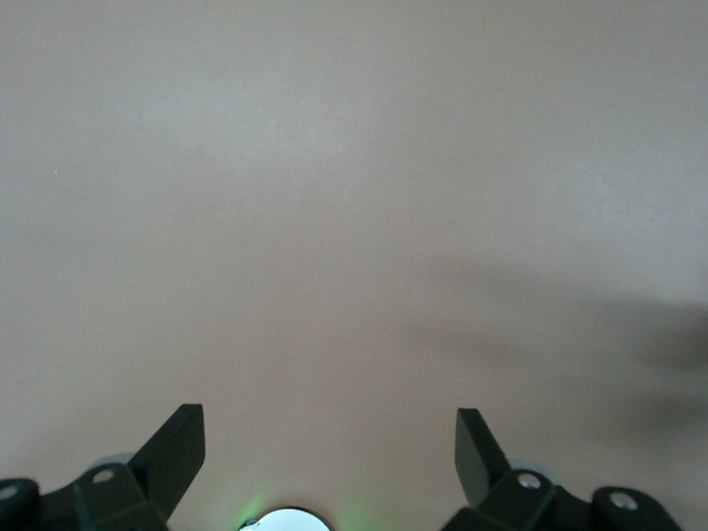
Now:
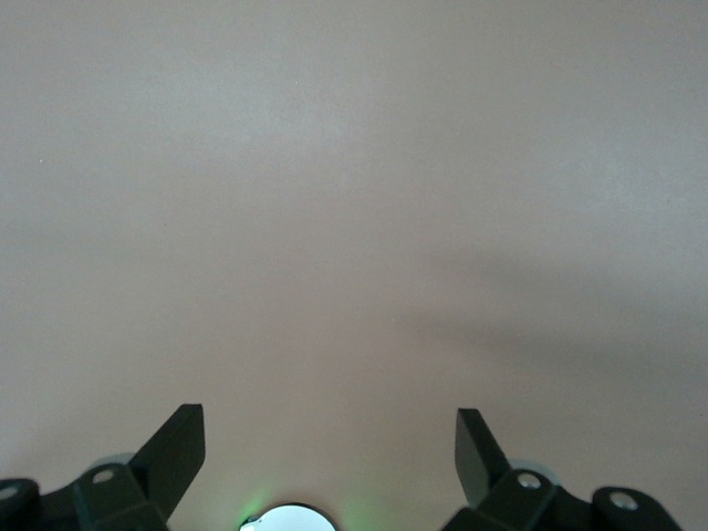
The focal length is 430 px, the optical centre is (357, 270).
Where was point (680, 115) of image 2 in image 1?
[661, 141]
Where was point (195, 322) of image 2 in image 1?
[199, 329]
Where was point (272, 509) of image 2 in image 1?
[270, 512]
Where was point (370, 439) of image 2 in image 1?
[366, 444]
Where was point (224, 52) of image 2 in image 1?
[234, 72]
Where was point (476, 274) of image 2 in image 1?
[470, 287]
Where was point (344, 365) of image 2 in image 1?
[343, 372]
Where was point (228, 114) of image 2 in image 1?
[237, 131]
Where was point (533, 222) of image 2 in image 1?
[525, 238]
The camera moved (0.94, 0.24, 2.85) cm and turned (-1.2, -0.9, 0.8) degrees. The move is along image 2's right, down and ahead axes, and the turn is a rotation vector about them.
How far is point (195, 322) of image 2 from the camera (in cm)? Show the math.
In image 1: (199, 329)
Lens distortion: small
With the camera's turn undone = (199, 329) rotated by (1.2, 0.9, -0.8) degrees = (208, 322)
Parallax in x = 208 - 195 = 13 px
Pixels from centre = 208 - 357 = -149 px
Depth = (focal length · move right - pixels from centre · move ahead) / parallax = (430 · 0.94 - (-149) · 2.85) / 13 = (404.2 - (-424.65)) / 13 = 828.85 / 13 = 63.8 cm
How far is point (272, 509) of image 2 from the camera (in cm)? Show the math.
In image 1: (270, 512)
Lens distortion: small
With the camera's turn undone = (270, 512) rotated by (1.2, 0.9, -0.8) degrees = (281, 501)
Parallax in x = 281 - 272 = 9 px, too small to triangulate
Depth ≈ 69.7 cm
